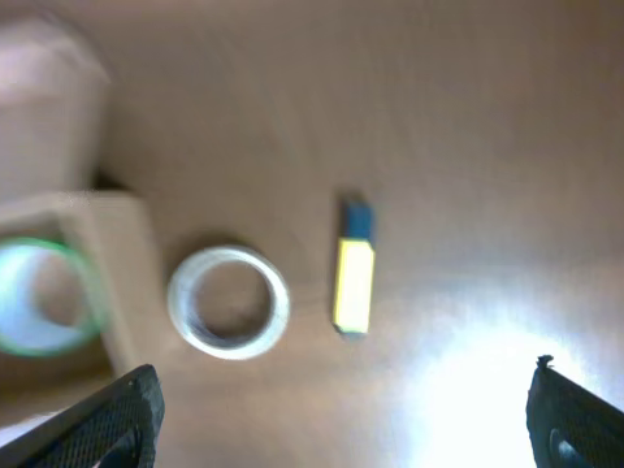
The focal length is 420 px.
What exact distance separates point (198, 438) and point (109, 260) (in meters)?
0.19

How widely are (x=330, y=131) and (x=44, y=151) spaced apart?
0.21m

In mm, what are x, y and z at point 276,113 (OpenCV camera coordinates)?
(-29, -101, 358)

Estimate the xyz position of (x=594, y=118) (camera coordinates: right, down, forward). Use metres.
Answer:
(0.254, -0.103, 0.356)

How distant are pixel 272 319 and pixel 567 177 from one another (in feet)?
0.96

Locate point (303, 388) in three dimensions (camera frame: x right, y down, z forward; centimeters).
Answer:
(-0.7, 14.0, 38.5)

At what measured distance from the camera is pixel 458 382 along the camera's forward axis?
0.39 m

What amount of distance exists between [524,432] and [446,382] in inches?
3.79

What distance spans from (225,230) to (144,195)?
7.3cm

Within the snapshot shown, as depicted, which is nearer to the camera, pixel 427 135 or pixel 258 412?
pixel 427 135

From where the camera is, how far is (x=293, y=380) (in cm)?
38.4

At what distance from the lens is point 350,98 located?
35.6cm

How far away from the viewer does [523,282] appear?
37.3 cm

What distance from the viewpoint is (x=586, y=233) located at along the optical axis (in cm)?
36.7

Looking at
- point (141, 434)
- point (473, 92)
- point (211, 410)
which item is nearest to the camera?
point (141, 434)

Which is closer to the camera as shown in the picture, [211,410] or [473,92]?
[473,92]

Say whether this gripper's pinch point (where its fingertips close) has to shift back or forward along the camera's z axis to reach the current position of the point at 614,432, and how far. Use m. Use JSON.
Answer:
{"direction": "back", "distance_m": 0.032}

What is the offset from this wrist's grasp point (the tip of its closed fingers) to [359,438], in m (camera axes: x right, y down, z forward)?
(0.037, 0.157, 0.297)

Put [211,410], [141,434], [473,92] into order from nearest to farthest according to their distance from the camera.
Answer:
1. [141,434]
2. [473,92]
3. [211,410]

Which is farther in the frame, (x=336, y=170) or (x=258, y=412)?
(x=258, y=412)

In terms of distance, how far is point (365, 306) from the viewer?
0.36 meters

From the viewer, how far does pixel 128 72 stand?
1.163 ft

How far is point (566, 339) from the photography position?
14.94 inches

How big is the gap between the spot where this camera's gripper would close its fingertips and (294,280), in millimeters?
280

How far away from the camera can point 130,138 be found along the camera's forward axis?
0.36 metres

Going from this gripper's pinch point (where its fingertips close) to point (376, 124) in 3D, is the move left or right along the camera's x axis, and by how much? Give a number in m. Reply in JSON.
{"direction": "right", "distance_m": 0.048}

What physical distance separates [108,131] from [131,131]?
0.02 m
